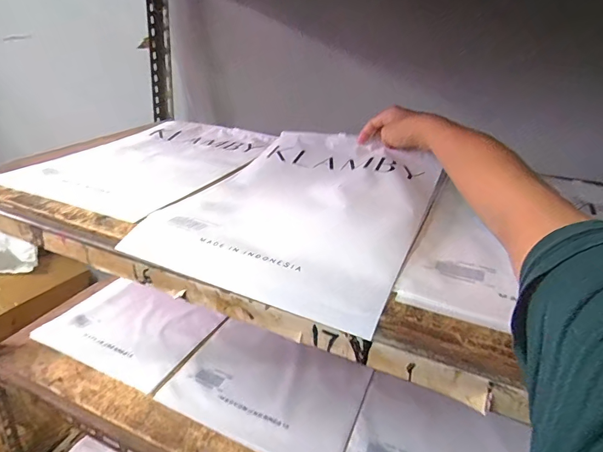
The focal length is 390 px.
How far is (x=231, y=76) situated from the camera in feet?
3.279

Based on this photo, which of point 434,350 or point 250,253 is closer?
point 434,350

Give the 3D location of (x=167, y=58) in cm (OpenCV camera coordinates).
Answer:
(-31.4, -39.4, 92.2)

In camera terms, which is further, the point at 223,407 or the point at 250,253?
the point at 223,407

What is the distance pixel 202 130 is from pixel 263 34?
0.300 m

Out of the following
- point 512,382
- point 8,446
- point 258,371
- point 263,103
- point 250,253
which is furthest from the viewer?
point 263,103

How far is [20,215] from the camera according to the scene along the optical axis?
500mm

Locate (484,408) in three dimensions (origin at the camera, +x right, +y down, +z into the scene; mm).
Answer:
(140, 140, 300)

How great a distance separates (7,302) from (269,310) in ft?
3.930

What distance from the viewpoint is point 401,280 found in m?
0.386

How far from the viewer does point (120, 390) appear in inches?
25.33

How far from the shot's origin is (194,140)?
31.39 inches

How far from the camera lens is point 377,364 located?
33.8cm

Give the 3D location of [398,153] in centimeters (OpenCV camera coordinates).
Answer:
(15.3, -11.3, 61.7)

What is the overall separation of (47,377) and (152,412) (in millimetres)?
205

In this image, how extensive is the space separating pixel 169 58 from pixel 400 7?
21.18 inches

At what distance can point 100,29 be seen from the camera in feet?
4.068

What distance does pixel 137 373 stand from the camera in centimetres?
67.4

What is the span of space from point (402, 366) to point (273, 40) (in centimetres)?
84.3

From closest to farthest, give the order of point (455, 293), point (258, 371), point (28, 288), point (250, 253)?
point (455, 293) < point (250, 253) < point (258, 371) < point (28, 288)

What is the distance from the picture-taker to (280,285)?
377 millimetres

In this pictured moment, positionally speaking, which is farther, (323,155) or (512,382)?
(323,155)

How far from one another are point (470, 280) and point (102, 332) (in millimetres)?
677
